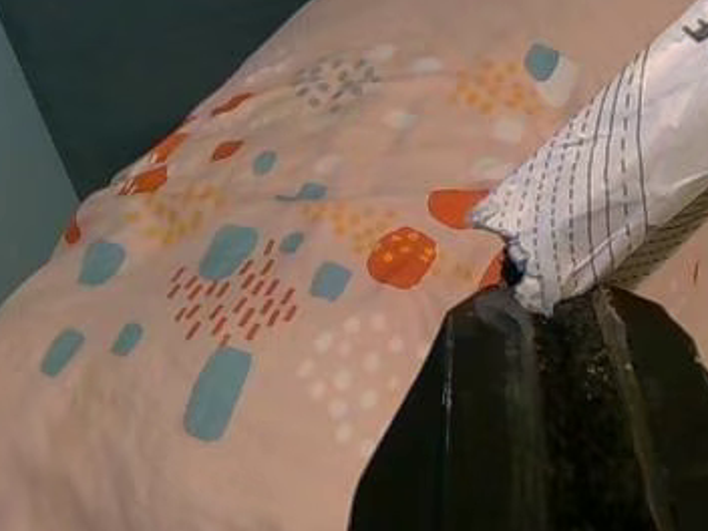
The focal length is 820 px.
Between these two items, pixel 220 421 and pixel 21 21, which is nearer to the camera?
pixel 220 421

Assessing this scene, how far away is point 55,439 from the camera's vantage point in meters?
0.360

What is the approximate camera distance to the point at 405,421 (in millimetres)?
75

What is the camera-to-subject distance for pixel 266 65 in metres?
0.525

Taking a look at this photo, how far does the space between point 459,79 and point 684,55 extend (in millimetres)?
380

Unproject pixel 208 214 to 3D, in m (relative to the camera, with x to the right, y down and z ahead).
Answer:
(-0.070, -0.025, 0.407)

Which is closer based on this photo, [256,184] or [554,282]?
[554,282]

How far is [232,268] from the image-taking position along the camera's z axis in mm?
375

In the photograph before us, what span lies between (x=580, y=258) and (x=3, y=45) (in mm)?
817

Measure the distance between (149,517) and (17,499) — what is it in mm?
68

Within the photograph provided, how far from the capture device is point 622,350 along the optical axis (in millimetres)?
75

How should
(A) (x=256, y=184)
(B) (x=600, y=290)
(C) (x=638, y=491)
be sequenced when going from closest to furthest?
(C) (x=638, y=491) < (B) (x=600, y=290) < (A) (x=256, y=184)

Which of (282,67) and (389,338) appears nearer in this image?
(389,338)

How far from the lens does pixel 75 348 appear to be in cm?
38.0

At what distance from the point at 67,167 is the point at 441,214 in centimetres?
55.7

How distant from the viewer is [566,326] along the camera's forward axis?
82mm

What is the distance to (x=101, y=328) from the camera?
38.1cm

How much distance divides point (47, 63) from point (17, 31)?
0.115 ft

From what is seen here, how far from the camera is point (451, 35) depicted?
19.54 inches

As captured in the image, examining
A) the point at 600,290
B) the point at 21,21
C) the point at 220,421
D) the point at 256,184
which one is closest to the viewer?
the point at 600,290

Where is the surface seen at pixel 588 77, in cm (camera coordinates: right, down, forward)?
(13.6, -11.0, 45.8)

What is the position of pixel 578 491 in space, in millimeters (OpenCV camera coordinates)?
(18, 19, 66)

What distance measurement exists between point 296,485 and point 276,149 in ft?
0.618
